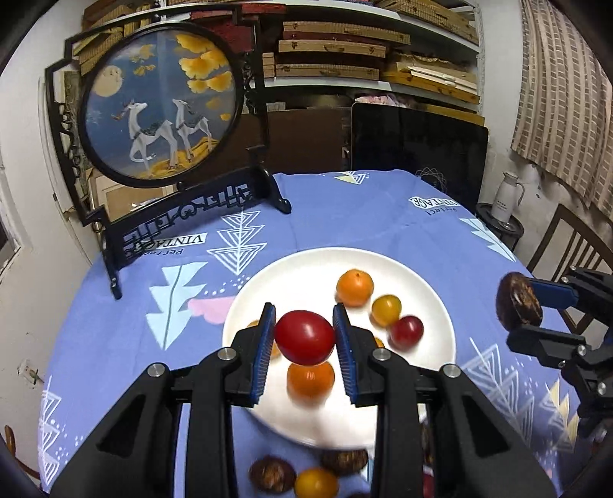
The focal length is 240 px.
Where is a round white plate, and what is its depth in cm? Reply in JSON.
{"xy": [301, 280], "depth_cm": 31.8}
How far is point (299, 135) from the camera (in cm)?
106.3
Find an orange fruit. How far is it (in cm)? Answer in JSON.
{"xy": [354, 286], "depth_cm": 27.0}
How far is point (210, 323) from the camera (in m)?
0.276
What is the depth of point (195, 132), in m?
0.349
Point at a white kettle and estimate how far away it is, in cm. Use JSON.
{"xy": [501, 215], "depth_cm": 101.1}
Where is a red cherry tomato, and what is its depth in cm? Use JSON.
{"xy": [303, 334], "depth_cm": 10.6}
